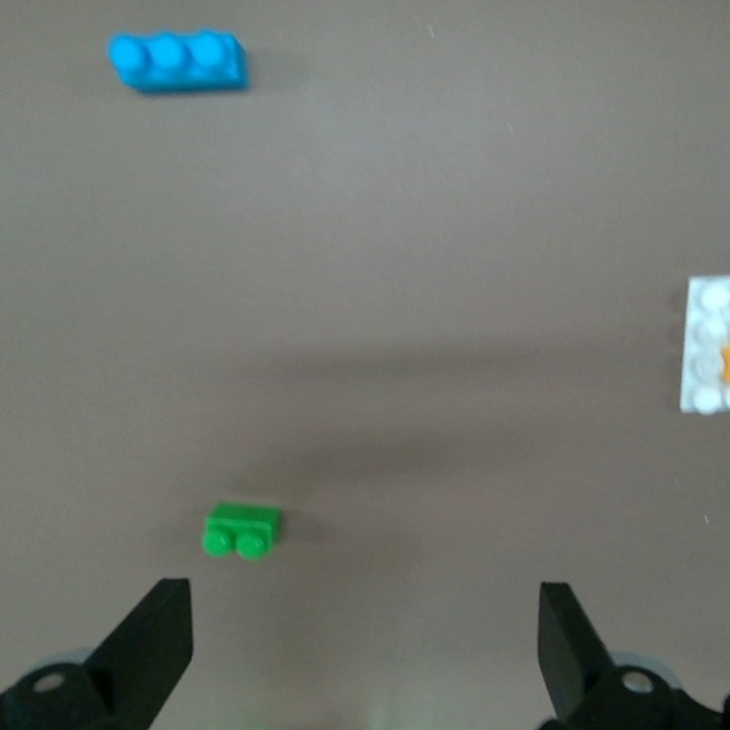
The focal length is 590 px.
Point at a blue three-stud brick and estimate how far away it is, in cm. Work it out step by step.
Pixel: (206, 60)
Edge pixels: (113, 64), (244, 59)
Size in pixels = √((244 - 113)² + (64 - 59)²) = 131 px
Physical size ≈ 10.0 cm
Depth = focal length × physical size / size in pixels = 590 × 10.0 / 131 = 45.0 cm
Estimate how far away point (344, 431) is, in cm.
57.9
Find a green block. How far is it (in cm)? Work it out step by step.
Pixel: (242, 528)
Edge pixels: (203, 528), (278, 535)
Size in pixels = √((278 - 203)² + (535 - 528)²) = 75 px
Physical size ≈ 6.9 cm
Depth = focal length × physical size / size in pixels = 590 × 6.9 / 75 = 54.3 cm
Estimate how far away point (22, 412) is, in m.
0.573
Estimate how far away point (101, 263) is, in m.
0.539
